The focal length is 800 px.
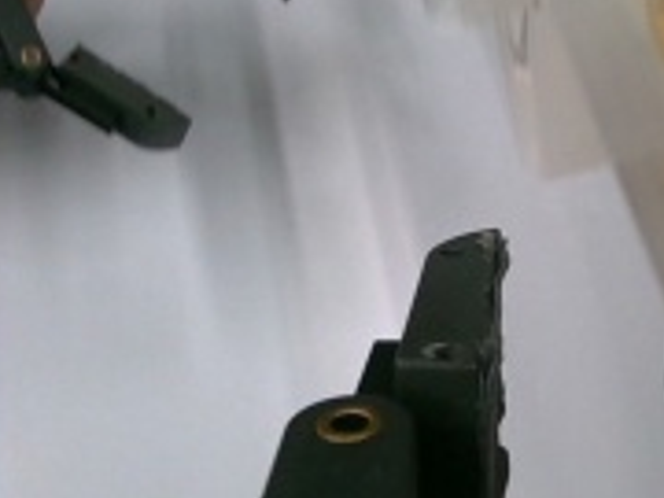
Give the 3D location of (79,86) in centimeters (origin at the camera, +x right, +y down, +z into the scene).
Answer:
(-7.5, -5.0, 26.6)

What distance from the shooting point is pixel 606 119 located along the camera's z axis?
17.9cm

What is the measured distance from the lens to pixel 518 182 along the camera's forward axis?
1.098 ft

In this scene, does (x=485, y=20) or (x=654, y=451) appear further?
(x=654, y=451)

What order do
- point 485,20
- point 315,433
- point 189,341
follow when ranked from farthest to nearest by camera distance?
point 189,341 → point 485,20 → point 315,433

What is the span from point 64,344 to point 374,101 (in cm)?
16.4

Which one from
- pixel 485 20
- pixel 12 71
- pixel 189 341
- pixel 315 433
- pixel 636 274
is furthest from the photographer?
pixel 189 341

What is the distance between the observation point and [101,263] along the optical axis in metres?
0.365

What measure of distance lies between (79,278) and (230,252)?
63 millimetres

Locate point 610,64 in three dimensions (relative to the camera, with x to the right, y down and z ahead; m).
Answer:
(0.059, -0.039, 0.161)

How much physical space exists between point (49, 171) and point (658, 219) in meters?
0.269

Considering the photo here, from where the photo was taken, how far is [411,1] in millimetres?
392

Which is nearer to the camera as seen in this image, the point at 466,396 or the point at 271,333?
the point at 466,396

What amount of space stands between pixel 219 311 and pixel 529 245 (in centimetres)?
12.9

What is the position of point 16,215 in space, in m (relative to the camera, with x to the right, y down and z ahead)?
(-0.133, -0.015, 0.385)

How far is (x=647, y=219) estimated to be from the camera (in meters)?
0.312

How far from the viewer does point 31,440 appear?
0.336 m

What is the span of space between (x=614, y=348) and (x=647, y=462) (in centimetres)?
4.4

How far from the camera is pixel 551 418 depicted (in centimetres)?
28.8

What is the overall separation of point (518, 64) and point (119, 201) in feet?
0.836

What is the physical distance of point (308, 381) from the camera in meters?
0.319

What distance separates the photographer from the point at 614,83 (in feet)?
0.548

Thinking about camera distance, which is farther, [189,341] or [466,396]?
[189,341]
